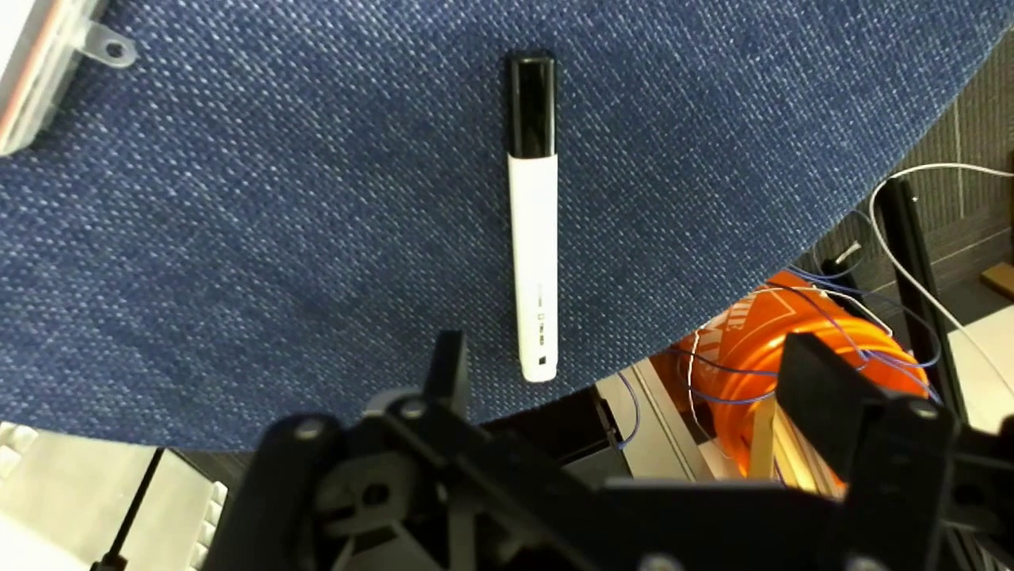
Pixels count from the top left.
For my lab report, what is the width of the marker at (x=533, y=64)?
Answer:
1.8 centimeters
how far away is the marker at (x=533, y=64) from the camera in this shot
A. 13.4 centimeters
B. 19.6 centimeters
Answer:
B.
